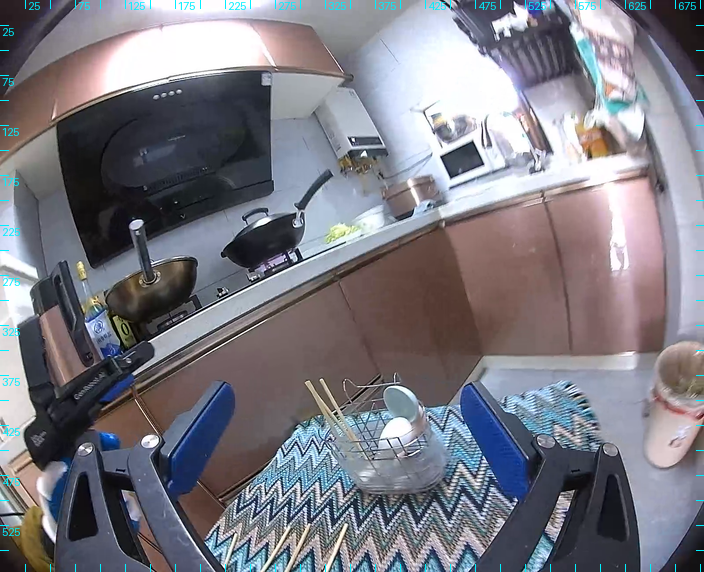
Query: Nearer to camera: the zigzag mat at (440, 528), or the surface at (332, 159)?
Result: The zigzag mat at (440, 528) is closer to the camera.
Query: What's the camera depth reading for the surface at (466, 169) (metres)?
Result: 1.306 m from the camera.
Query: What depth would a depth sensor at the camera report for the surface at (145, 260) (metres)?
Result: The depth is 0.486 m.
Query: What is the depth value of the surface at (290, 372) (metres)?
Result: It's 0.617 m away.
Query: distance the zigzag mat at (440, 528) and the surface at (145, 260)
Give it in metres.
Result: Just about 0.733 m.
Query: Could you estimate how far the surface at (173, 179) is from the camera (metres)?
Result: Close to 0.750 m.
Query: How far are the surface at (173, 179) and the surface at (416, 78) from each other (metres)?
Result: I'd say 1.509 m.
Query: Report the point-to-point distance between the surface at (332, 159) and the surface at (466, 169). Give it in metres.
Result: Roughly 0.790 m.
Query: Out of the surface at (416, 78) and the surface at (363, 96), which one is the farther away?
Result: It's the surface at (363, 96).
